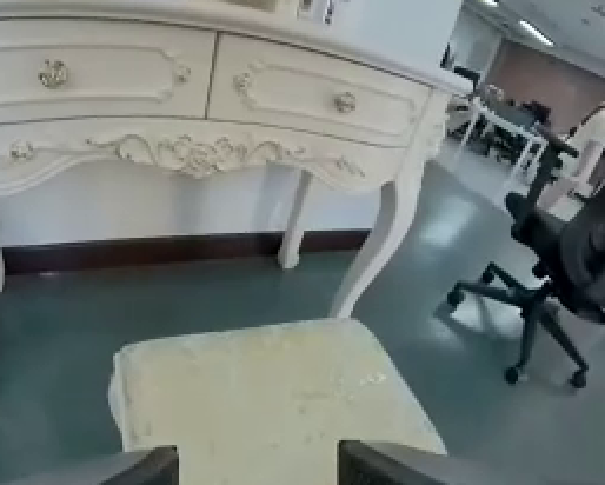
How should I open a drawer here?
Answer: Grip its knob and pull it straight out gently, after making sure the stool isn't in the way.
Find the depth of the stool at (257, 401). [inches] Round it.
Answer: ~15 inches
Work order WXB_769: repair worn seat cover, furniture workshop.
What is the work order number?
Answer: WXB_769
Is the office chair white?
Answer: No, the office chair is black.
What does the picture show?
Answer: An ornate white table with two drawers stands behind a cream-topped stool, with a black office chair to the right and more desks in the background.
